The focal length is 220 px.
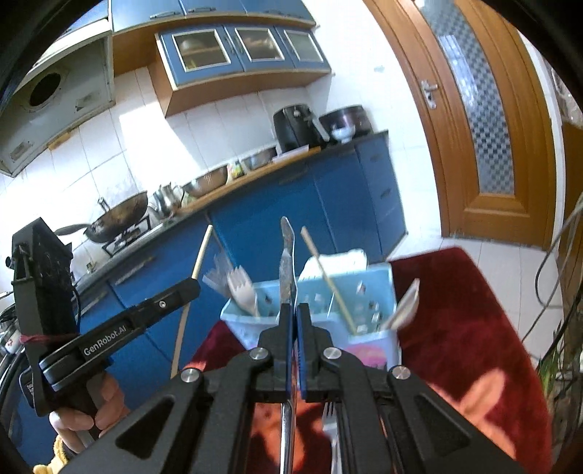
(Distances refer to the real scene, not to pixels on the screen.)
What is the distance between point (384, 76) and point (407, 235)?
116.6 centimetres

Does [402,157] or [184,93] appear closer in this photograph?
[184,93]

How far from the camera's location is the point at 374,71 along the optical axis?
3.288ft

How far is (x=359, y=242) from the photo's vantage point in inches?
46.18

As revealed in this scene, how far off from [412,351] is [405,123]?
4.575 feet

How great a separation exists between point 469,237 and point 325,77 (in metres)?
1.53

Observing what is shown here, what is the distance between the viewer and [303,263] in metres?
0.93

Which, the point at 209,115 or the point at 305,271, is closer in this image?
the point at 305,271

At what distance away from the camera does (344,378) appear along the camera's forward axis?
0.215 ft

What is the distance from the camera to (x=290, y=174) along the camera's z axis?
83.6 centimetres

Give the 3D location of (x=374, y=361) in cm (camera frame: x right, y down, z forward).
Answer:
(8.6, 11.3, 20.5)

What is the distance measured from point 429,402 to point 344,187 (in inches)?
42.65

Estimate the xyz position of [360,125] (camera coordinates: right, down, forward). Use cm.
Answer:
(41.2, -77.3, 115.4)

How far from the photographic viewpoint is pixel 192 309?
2.180 feet

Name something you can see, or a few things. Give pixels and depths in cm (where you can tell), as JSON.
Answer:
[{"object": "fuzzy dark red cloth", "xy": [455, 310], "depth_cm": 26.8}, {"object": "light fork", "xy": [242, 287], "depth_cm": 27.2}, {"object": "basket", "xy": [309, 295], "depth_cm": 26.1}, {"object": "flat metal knife", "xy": [287, 251]}]

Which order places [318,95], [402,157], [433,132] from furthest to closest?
1. [318,95]
2. [402,157]
3. [433,132]

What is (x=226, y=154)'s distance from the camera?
115.9 cm

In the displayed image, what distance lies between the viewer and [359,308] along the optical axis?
246 millimetres
